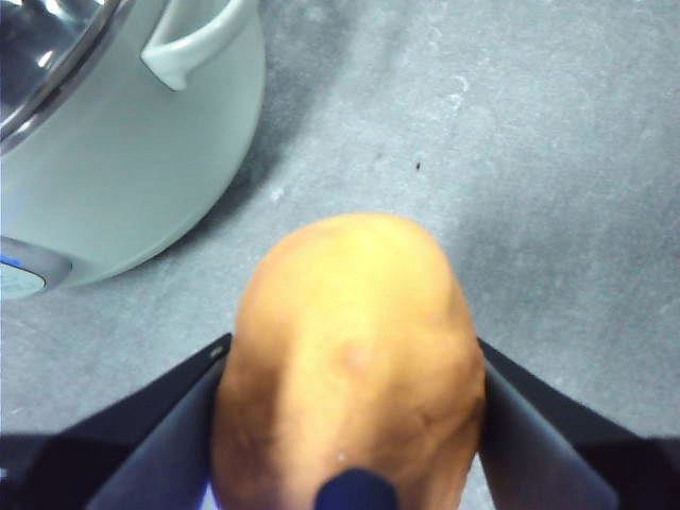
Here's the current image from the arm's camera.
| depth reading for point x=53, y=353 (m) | 0.293 |
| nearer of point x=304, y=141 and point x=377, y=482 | point x=377, y=482 |
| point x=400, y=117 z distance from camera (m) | 0.292 |
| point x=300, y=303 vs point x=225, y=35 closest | point x=300, y=303 |
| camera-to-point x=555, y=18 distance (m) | 0.289 |
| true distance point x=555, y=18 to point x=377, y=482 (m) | 0.302 |
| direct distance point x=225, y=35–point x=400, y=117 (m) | 0.134 |
